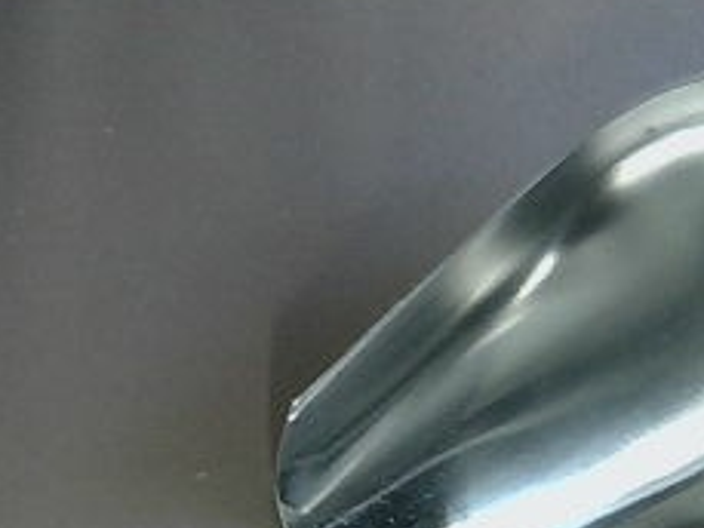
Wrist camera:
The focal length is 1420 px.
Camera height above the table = 30.8 centimeters
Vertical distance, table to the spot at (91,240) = 0.0 centimeters
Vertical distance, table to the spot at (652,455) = 2.4 centimeters
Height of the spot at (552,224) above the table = 3.1 centimeters
